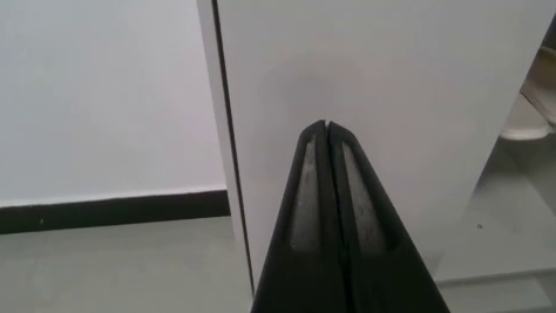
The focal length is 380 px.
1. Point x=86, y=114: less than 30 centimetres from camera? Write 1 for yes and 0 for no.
0
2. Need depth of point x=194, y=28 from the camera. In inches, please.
About 21.2 inches
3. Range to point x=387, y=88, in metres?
About 0.294 metres
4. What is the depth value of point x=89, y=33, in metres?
About 0.537 metres
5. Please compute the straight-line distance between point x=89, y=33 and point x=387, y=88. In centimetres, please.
About 43.7 centimetres
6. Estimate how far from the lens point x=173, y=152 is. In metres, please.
About 0.684 metres
